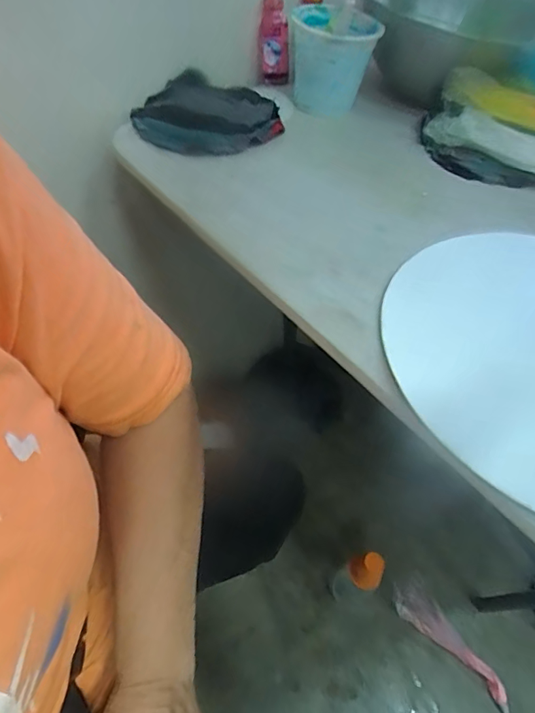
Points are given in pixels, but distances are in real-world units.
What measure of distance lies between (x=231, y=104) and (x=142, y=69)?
11.8 cm

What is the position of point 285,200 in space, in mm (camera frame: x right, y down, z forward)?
(16, -138, 393)

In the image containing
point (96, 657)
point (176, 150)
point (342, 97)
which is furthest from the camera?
point (342, 97)

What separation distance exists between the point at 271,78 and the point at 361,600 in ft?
2.842

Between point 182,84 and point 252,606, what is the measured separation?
2.758 ft

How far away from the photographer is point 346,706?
29.96 inches

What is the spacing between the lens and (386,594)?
84.0 cm

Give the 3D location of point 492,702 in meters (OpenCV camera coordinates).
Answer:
(0.382, 0.590, 0.756)

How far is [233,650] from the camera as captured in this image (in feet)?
2.630

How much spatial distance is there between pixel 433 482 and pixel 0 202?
0.939 meters

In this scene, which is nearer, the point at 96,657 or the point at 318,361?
the point at 96,657

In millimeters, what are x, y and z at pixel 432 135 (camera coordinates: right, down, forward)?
(177, -237, 475)

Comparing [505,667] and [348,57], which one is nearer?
[348,57]

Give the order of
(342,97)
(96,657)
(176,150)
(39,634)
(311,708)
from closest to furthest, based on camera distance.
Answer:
(39,634) < (96,657) < (176,150) < (342,97) < (311,708)

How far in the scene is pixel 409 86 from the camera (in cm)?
58.8

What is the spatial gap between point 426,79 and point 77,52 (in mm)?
418

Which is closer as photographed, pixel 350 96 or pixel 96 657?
pixel 96 657

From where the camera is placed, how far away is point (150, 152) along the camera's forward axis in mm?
417

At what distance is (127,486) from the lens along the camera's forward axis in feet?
1.013

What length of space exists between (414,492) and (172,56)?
874 mm

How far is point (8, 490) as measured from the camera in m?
0.184

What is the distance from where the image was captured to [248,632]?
31.75 inches

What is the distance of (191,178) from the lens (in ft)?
1.302
